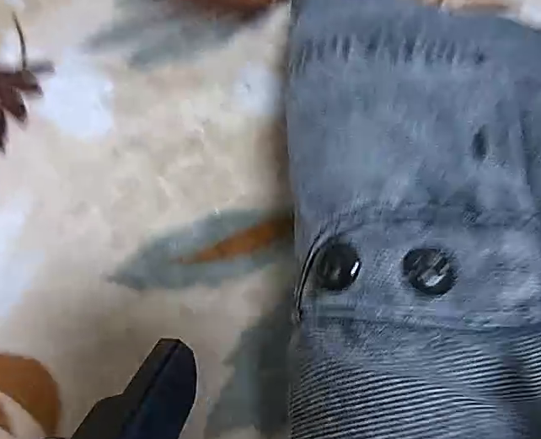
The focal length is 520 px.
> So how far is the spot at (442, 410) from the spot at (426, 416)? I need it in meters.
Looks like 0.004 meters.
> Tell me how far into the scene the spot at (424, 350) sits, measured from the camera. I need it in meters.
That's 0.120 meters.
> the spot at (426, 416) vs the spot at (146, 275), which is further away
My answer is the spot at (146, 275).
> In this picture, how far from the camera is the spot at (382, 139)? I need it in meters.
I'd say 0.159 meters.
